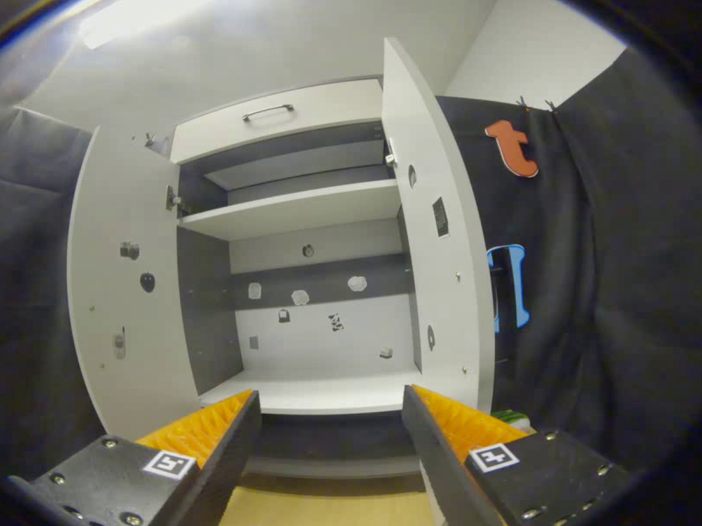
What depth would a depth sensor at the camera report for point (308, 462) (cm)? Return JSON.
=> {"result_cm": 55.7}
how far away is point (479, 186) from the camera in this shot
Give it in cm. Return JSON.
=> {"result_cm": 83.1}
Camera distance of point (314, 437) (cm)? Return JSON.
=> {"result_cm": 63.1}
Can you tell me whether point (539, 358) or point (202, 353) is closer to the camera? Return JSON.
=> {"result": "point (202, 353)"}
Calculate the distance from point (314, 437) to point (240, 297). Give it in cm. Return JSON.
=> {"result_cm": 51.4}
